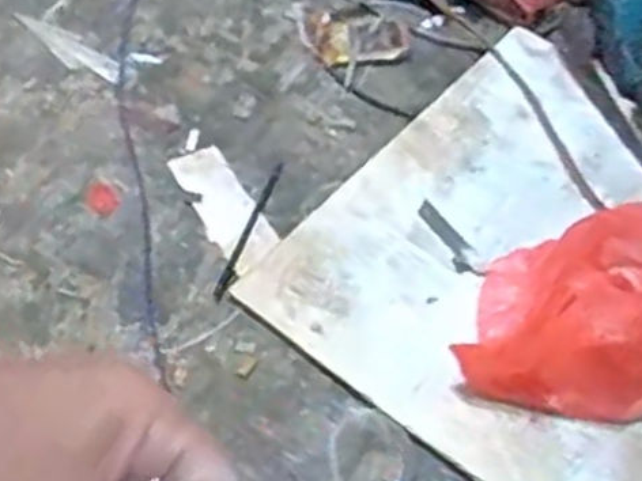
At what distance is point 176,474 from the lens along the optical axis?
1.025ft

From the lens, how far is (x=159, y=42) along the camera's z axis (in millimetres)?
1194

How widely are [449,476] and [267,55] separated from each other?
1.848ft

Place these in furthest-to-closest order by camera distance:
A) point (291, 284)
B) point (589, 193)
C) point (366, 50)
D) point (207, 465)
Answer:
1. point (366, 50)
2. point (589, 193)
3. point (291, 284)
4. point (207, 465)

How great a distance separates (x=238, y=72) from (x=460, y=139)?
27.4 cm

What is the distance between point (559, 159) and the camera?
43.14 inches

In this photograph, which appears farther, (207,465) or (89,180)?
(89,180)

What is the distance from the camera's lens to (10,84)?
1.145 metres

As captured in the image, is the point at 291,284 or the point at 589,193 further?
the point at 589,193

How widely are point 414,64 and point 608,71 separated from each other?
0.732ft

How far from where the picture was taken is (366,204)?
3.422ft

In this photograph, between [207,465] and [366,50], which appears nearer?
[207,465]

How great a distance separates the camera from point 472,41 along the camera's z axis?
1217 millimetres

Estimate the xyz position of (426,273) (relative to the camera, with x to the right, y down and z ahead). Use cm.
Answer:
(10.4, 3.3, 99.7)

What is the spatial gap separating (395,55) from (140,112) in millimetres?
309

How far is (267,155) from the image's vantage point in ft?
3.611

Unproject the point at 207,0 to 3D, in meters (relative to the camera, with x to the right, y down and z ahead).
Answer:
(-0.143, -0.302, 1.239)

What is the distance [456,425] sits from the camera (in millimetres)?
901

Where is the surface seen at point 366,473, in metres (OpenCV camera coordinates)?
(0.040, 0.207, 0.886)

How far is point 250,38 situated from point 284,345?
44.2 centimetres

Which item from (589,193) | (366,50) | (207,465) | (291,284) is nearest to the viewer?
(207,465)

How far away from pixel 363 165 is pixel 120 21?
369 mm

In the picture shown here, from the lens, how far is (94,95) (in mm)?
1132
